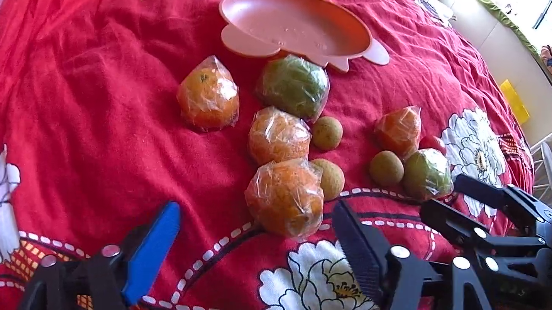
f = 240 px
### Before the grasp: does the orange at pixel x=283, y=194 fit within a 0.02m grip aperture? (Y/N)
N

